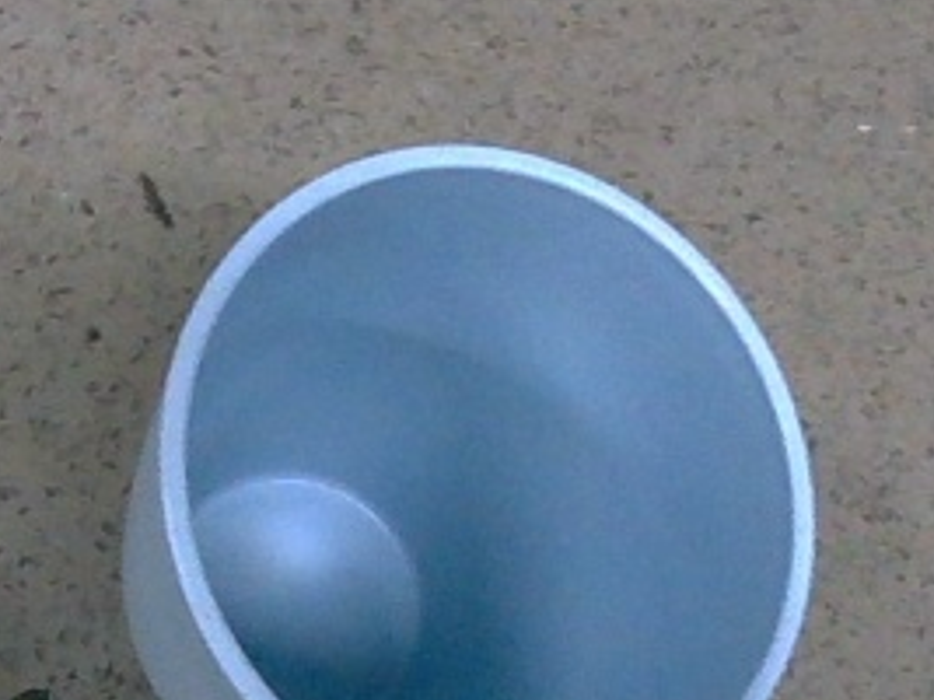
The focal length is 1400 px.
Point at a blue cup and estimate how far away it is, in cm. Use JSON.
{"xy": [470, 519], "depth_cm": 23.9}
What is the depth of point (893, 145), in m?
0.34
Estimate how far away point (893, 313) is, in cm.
32.5
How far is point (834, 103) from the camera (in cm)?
33.4
